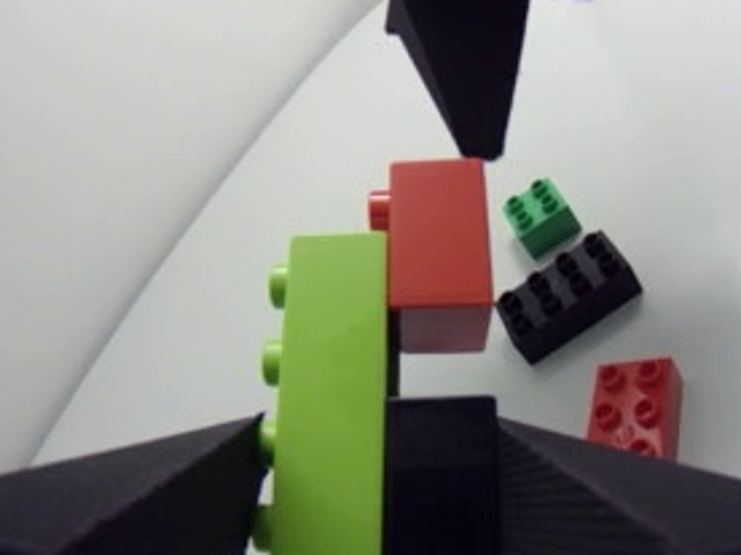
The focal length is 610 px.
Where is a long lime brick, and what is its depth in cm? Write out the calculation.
Location: (326, 365)
Opposite edges: (278, 402), (383, 406)
Size in pixels = √((383 - 278)² + (406 - 402)²) = 105 px
Physical size ≈ 1.9 cm
Distance = focal length · physical size / size in pixels = 610 · 1.9 / 105 = 11.0 cm
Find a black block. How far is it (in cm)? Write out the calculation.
Location: (575, 290)
Opposite edges: (510, 334), (624, 258)
Size in pixels = √((624 - 510)² + (334 - 258)²) = 137 px
Physical size ≈ 6.1 cm
Distance = focal length · physical size / size in pixels = 610 · 6.1 / 137 = 27.2 cm
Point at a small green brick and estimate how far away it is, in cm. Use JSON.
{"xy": [540, 218], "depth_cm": 30.4}
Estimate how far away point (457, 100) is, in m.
0.175
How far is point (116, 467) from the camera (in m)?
0.066
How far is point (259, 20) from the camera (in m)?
0.801
